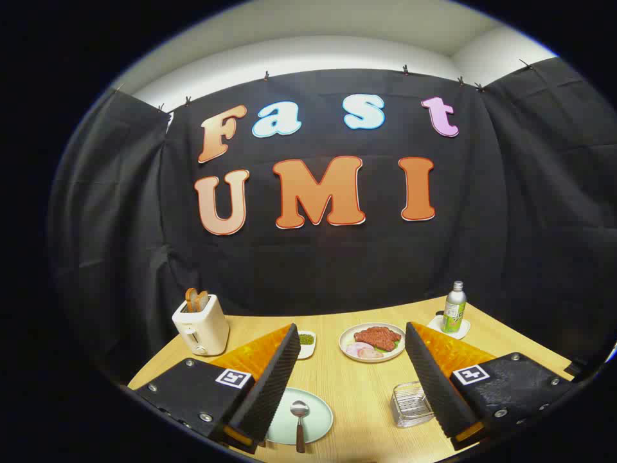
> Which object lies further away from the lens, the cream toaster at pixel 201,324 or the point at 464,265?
The point at 464,265.
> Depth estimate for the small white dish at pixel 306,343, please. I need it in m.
Approx. 0.556 m.
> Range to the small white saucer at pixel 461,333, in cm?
Approx. 43.3 cm.
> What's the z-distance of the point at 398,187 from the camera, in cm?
Approx. 81.3 cm.
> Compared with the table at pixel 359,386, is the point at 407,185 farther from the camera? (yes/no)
Yes.
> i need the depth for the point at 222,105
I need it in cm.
Approx. 89.1 cm.
